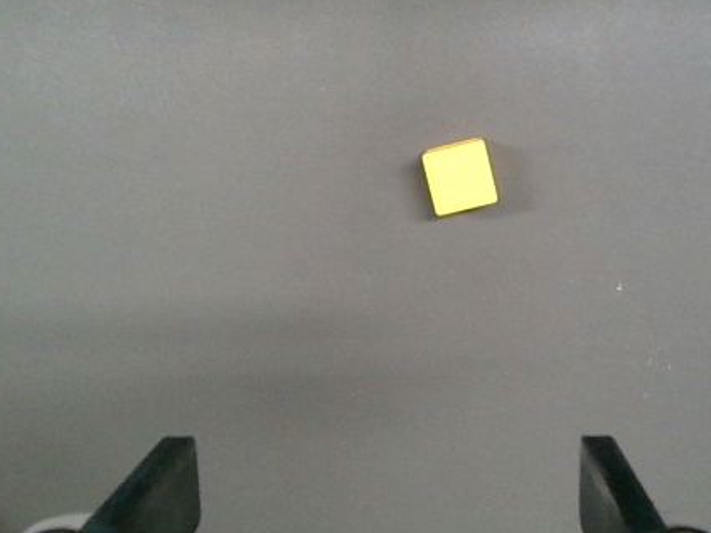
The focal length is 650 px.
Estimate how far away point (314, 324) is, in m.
0.592
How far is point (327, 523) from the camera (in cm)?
62.5
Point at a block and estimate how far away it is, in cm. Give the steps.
Location: (457, 167)
Endpoints: (452, 143), (467, 209)
Span in the image = sqrt((467 - 452)^2 + (209 - 143)^2) = 68 px
True span ≈ 5.3 cm
Distance = focal length * true span / span in the image = 650 * 5.3 / 68 = 50.7 cm
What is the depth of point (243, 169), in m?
0.572
